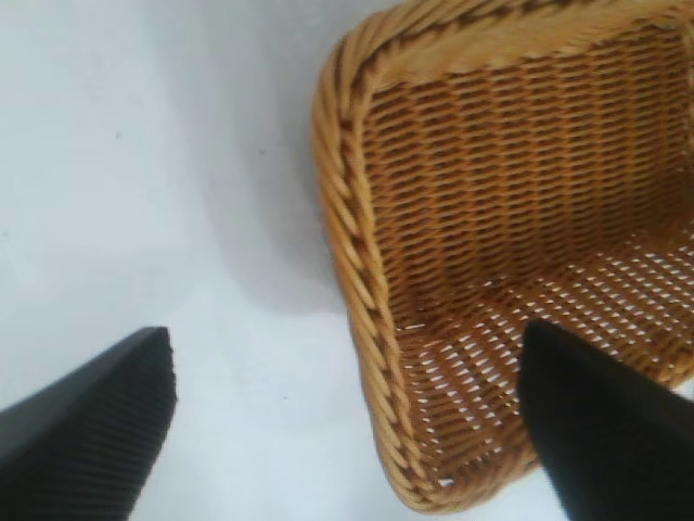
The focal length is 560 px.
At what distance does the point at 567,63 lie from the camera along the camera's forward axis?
10.91 inches

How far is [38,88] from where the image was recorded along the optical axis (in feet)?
0.690

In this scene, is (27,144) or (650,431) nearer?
(650,431)

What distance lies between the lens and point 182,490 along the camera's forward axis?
291 millimetres

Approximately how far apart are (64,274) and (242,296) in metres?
0.076

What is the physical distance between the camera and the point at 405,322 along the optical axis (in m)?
0.301

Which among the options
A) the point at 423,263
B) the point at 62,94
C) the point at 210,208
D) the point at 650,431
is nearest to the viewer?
the point at 650,431

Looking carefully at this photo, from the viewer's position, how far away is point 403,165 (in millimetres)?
267

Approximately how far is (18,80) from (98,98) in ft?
0.087

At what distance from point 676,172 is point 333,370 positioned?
22.9cm

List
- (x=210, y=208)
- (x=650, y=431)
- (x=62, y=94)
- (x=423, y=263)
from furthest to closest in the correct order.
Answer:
(x=423, y=263) → (x=210, y=208) → (x=62, y=94) → (x=650, y=431)

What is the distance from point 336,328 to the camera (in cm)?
29.6

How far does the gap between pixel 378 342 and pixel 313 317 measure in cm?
10.4

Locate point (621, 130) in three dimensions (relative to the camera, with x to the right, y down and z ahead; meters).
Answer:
(0.145, -0.062, 0.306)

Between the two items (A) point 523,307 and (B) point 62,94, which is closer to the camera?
(B) point 62,94

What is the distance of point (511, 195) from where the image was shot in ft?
0.984

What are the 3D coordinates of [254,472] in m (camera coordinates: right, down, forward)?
(-0.054, 0.123, 0.307)

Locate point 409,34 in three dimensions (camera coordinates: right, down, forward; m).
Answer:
(0.018, -0.067, 0.179)

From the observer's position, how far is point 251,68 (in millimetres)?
239

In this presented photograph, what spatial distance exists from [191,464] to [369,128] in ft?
0.624

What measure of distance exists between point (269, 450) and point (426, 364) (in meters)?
0.100

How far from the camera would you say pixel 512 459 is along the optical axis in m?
0.239

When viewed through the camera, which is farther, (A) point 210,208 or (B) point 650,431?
(A) point 210,208
